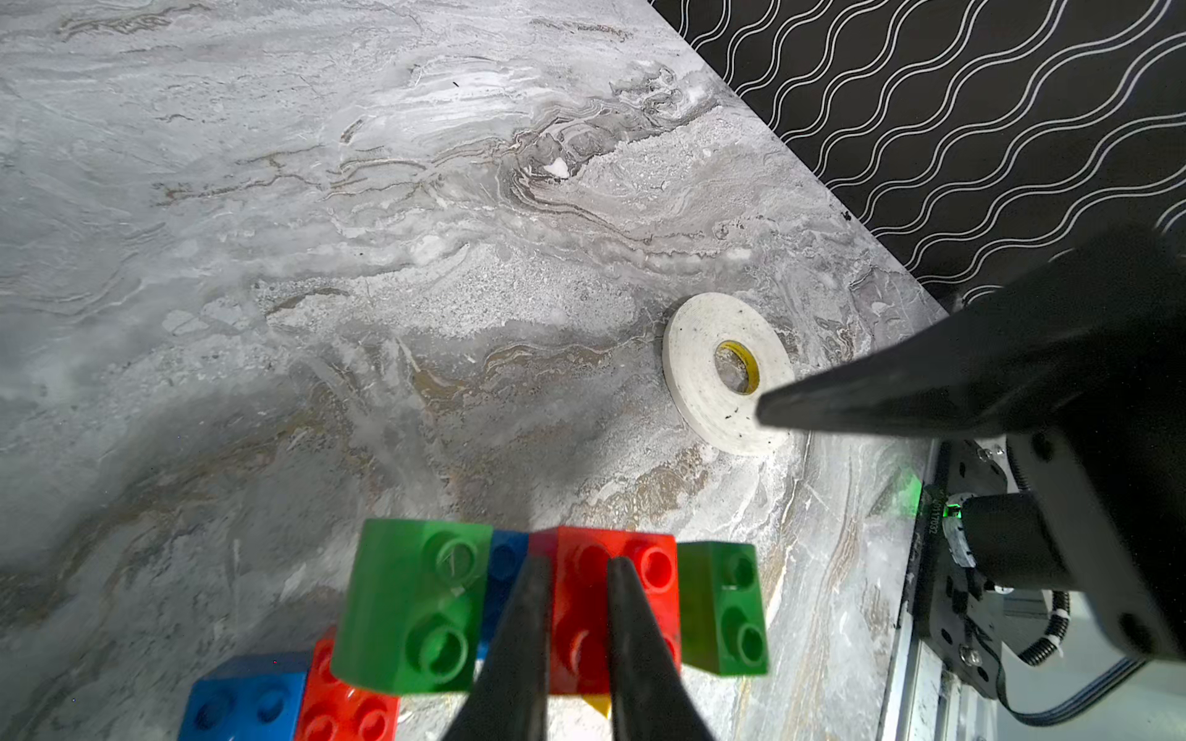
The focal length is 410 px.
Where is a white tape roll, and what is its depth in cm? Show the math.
Position in the image: (714, 320)
Endpoints: (722, 450), (731, 296)
Apparent size = √((731 - 722)² + (450 - 296)²) = 154 px
Actual size ≈ 12.0 cm
Distance from the camera = focal length · actual size / apparent size = 410 · 12.0 / 154 = 31.9 cm
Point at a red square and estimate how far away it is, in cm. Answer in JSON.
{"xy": [578, 549], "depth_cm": 9.4}
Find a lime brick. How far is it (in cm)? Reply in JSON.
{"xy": [405, 649], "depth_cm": 8.3}
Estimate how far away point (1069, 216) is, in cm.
41.7
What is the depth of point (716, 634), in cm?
11.5
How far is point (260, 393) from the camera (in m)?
0.200
